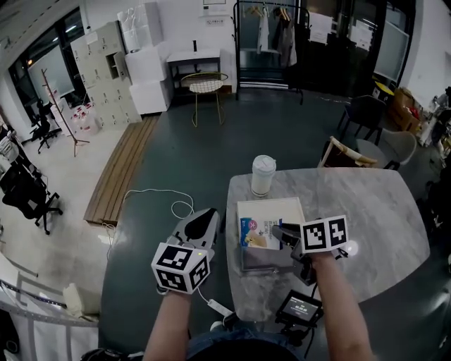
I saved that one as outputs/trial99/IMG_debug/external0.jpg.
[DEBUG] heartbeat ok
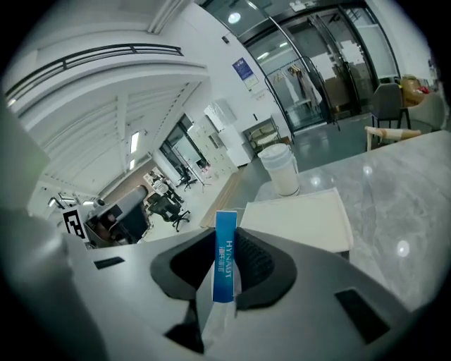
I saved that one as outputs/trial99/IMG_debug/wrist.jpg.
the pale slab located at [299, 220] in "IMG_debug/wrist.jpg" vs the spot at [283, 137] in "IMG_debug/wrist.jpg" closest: pale slab located at [299, 220] in "IMG_debug/wrist.jpg"
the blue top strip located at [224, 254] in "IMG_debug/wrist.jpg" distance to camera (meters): 0.10
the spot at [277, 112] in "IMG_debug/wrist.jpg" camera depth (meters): 1.97
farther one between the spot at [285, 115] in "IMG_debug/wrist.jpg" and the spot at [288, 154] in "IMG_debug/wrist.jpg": spot at [285, 115] in "IMG_debug/wrist.jpg"
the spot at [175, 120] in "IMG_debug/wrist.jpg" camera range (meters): 3.38
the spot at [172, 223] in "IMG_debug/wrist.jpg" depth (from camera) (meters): 2.99
